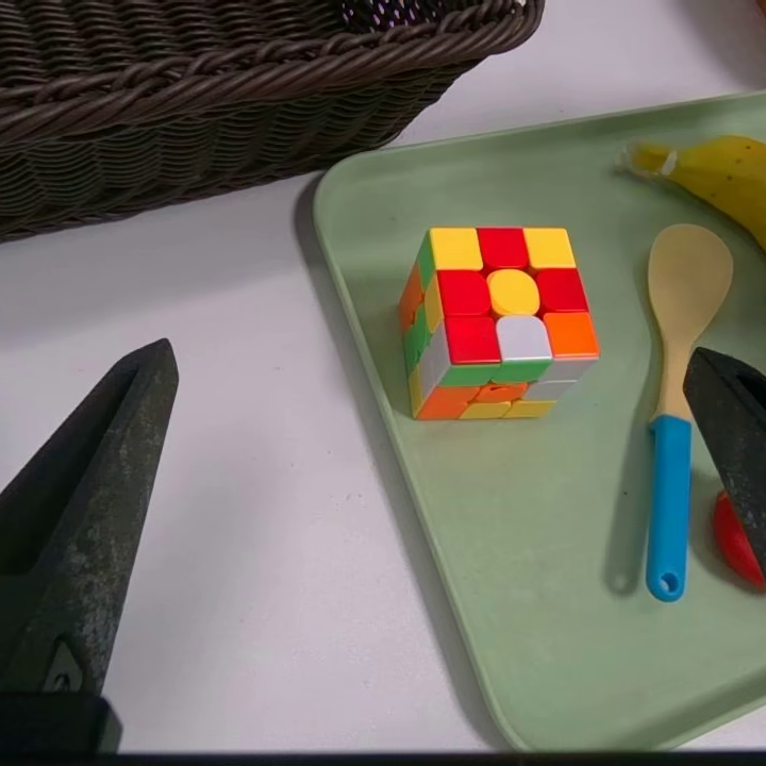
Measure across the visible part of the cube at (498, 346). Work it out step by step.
Actual span ≈ 7.5 cm
Edge pixels: (496, 226), (500, 418)
Apparent span = sqrt((500 - 496)^2 + (418 - 226)^2) = 192 px
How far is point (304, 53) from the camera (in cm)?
22.2
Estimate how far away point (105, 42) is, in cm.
31.8
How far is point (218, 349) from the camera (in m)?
0.280
